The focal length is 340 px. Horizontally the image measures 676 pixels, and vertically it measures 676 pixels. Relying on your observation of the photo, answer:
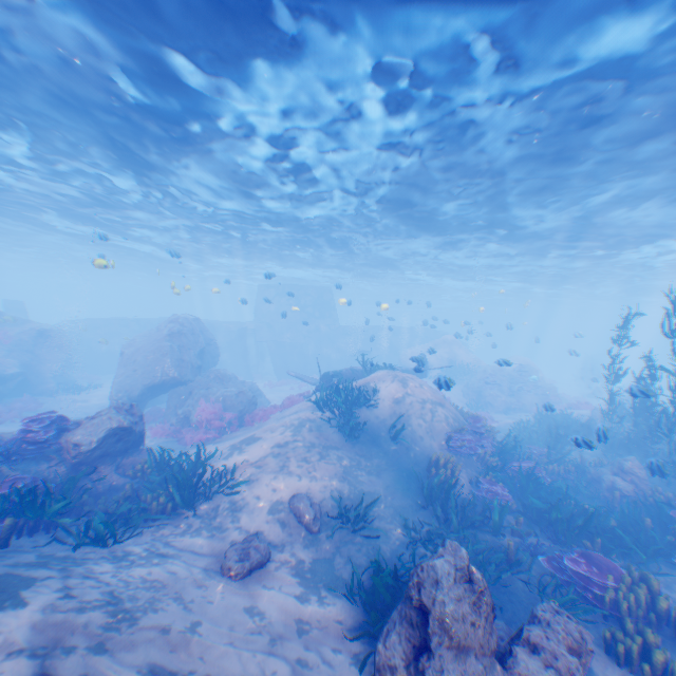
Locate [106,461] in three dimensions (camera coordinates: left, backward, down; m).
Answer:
(6.83, -9.96, 3.63)

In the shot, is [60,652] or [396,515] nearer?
[60,652]

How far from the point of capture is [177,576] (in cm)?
640

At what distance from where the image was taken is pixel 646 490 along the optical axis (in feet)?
36.8

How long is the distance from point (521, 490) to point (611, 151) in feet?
41.8

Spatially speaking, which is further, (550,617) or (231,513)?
(231,513)

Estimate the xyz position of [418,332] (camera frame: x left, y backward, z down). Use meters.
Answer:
(-10.41, -43.56, -0.75)

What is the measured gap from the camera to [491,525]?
910 centimetres

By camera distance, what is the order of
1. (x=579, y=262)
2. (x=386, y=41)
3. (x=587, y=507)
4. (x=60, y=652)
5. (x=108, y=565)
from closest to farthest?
(x=60, y=652) → (x=108, y=565) → (x=386, y=41) → (x=587, y=507) → (x=579, y=262)

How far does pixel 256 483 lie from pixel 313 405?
17.1ft

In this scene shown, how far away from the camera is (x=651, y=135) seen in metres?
11.4

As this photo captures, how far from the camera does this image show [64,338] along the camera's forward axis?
24625 mm

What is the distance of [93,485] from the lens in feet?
31.2

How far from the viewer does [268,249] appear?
104 ft

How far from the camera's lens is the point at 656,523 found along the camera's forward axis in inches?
414

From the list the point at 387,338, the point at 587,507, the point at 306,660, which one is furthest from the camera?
the point at 387,338

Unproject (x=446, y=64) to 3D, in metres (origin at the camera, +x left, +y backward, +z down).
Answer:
(-2.87, -8.95, -7.23)

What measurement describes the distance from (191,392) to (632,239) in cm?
2895

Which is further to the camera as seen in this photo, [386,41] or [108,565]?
[386,41]

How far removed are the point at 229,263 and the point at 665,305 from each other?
217 ft

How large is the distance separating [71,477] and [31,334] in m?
20.9

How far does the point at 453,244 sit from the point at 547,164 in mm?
12456

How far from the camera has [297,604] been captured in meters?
6.48
